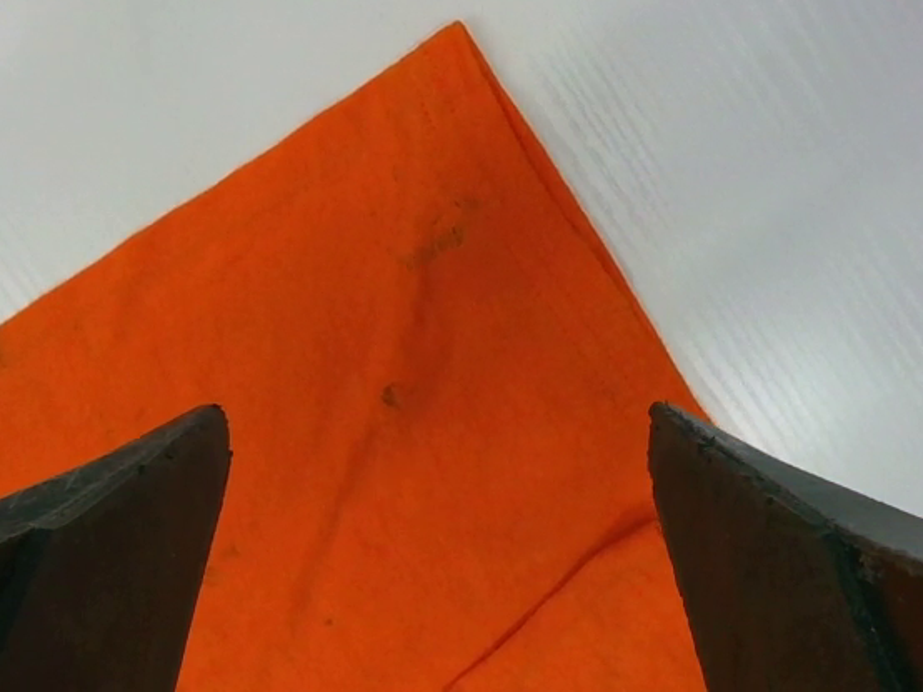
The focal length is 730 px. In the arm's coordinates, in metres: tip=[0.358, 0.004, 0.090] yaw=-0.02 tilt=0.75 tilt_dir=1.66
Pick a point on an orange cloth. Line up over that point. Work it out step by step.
Orange cloth: at (377, 299)
Where the gripper would land: (465, 372)
Gap right in the picture ~ -0.026 m
Gap up in the picture ~ 0.022 m
Picture right, in the arm's axes = (cos(yaw), sin(yaw)) = (cos(-0.02), sin(-0.02)) = (1.000, -0.020)
Picture up, in the arm's axes = (-sin(yaw), cos(yaw)) = (0.020, 1.000)
Move = gap right * picture right + gap up * picture up = -0.026 * (1.000, -0.020) + 0.022 * (0.020, 1.000) = (-0.026, 0.023) m
New position = tip + move = (0.358, 0.004) + (-0.026, 0.023) = (0.332, 0.027) m
Distance to move = sqrt((-0.026)**2 + 0.023**2) = 0.035 m
Already lined up (within 0.02 m)? 0.035 >= 0.02, so no
